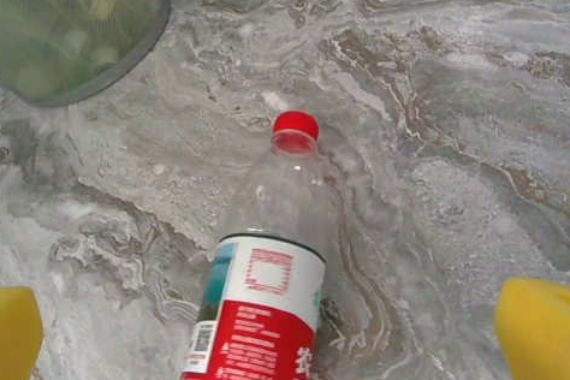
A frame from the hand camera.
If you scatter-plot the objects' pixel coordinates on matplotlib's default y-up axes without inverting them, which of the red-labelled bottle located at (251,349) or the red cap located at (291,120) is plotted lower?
The red cap.
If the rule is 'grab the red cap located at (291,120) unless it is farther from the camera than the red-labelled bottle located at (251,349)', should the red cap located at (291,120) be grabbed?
No.
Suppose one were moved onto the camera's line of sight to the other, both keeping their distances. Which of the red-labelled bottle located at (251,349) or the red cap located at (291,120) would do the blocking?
The red-labelled bottle.
